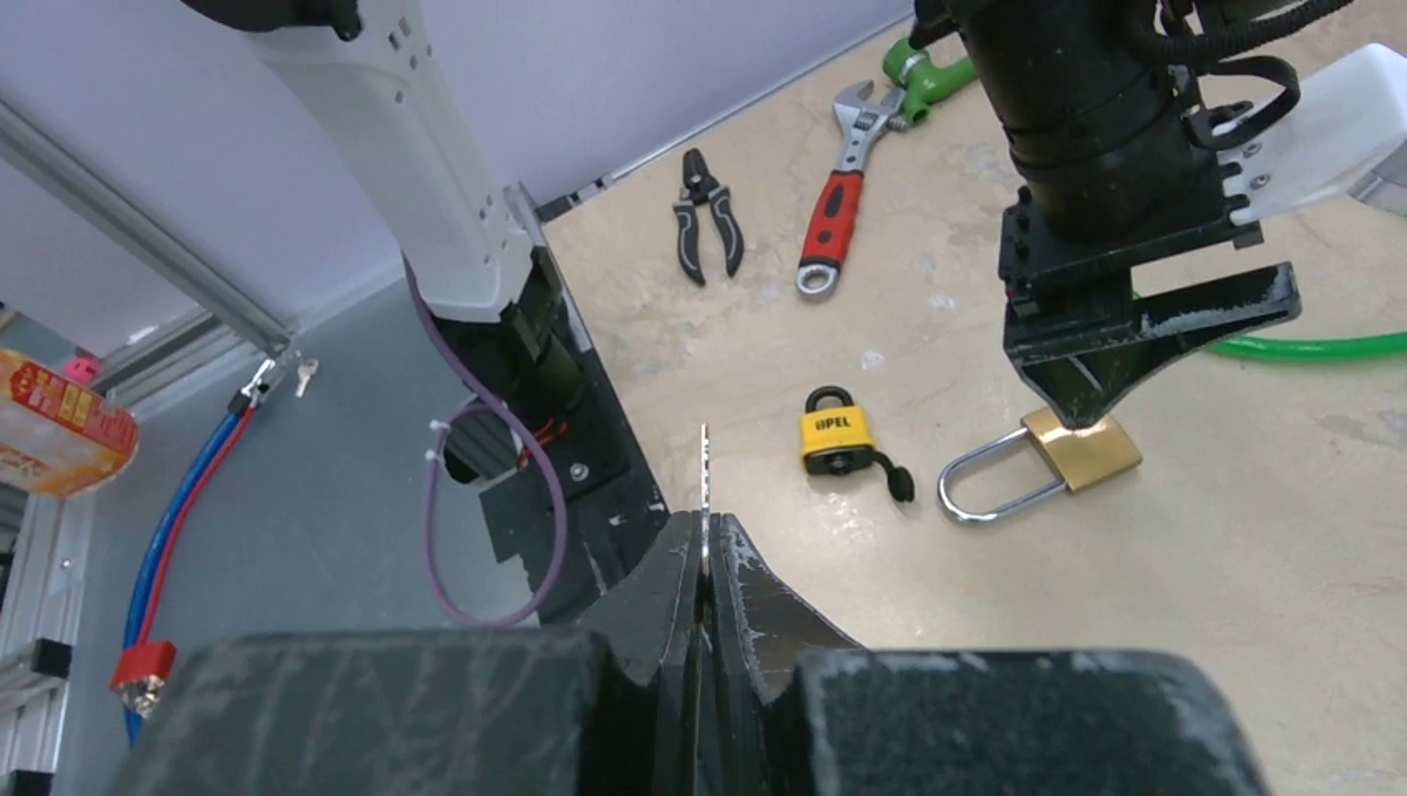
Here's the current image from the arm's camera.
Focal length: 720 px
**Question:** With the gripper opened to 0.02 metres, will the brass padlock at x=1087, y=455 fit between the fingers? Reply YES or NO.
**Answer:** NO

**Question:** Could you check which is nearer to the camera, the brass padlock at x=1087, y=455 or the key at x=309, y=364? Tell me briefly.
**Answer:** the brass padlock

